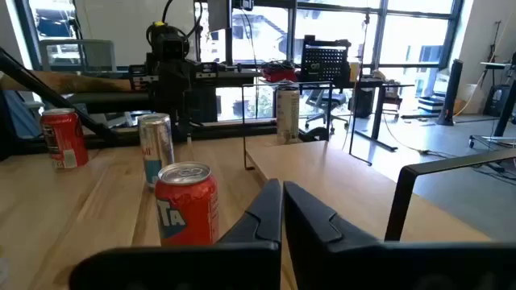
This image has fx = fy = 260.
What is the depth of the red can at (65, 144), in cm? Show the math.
Actual size ≈ 12.1 cm
Edges: (57, 108), (70, 167)
Size in the image = √((70 - 57)² + (167 - 108)²) = 60 px
Depth = focal length × actual size / size in the image = 260 × 12.1 / 60 = 52.4 cm
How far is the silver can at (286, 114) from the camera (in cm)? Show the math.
Actual size ≈ 5.4 cm
Edges: (276, 114), (298, 114)
Size in the image = 298 - 276 = 22 px
Depth = focal length × actual size / size in the image = 260 × 5.4 / 22 = 63.8 cm
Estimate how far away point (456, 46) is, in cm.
453.4
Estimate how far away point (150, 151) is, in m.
0.440
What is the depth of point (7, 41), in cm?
279.4
